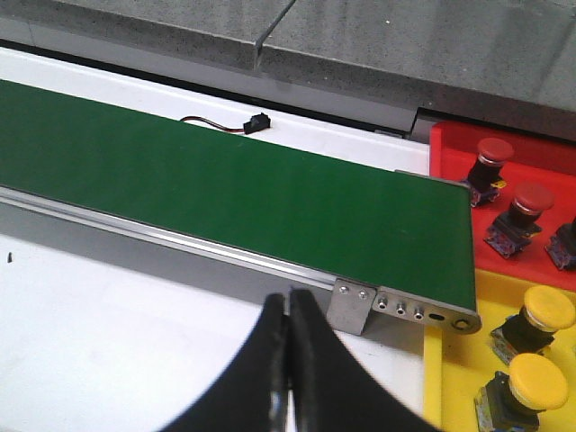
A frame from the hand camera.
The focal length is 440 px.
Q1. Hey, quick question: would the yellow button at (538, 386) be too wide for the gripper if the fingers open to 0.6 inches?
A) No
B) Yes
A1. B

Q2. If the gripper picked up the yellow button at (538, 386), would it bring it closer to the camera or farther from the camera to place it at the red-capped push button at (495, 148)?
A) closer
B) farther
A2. B

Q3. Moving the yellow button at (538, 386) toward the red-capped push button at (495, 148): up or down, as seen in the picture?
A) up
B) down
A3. A

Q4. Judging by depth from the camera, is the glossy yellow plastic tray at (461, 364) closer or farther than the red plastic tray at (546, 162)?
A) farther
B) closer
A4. B

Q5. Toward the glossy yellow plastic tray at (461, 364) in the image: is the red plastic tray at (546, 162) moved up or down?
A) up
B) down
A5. B

